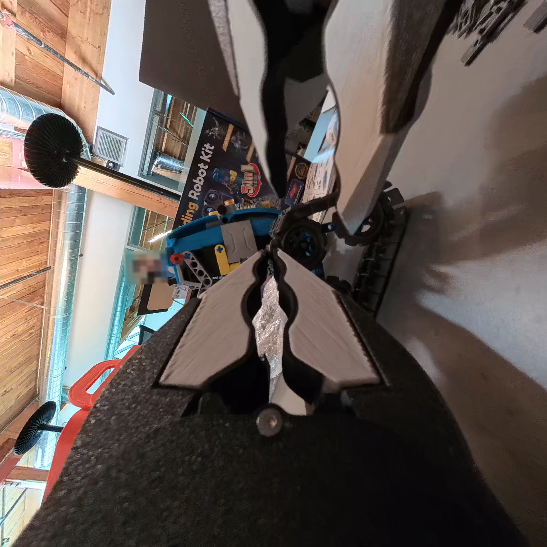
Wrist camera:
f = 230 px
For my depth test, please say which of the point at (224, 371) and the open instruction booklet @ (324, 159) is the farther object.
the open instruction booklet @ (324, 159)
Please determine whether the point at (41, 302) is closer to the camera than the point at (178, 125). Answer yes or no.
yes
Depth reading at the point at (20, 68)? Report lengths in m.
2.43 m
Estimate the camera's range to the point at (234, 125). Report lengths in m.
0.43 m
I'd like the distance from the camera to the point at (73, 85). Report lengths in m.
2.99 m
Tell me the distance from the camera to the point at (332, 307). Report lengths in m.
0.09 m
